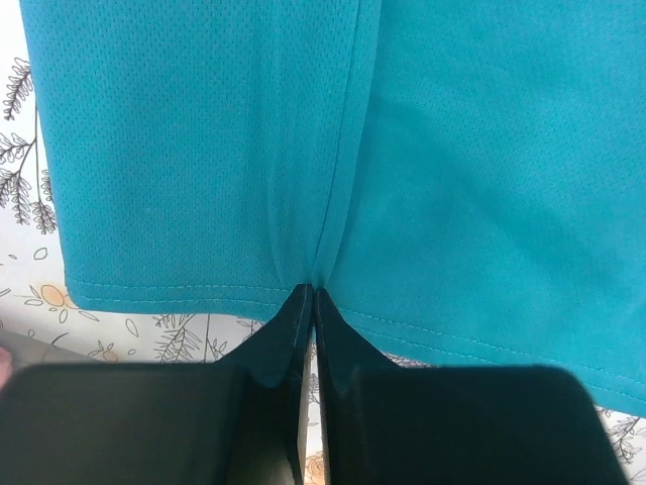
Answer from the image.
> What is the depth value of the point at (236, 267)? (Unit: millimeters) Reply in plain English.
The point at (236, 267) appears at a camera distance of 153 mm.
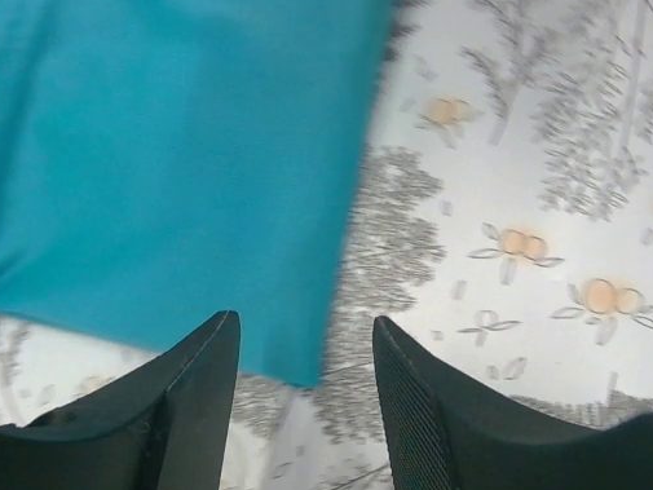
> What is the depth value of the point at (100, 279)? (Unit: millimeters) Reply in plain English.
The point at (100, 279) appears at a camera distance of 214 mm.
